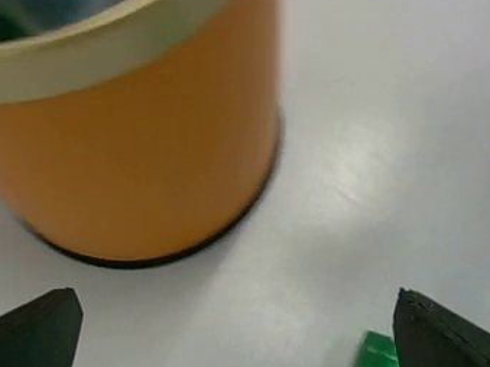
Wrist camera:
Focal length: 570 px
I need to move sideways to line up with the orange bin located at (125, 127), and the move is 5 centimeters left.
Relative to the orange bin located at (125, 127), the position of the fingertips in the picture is lower.
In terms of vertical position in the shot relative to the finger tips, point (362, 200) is further up.
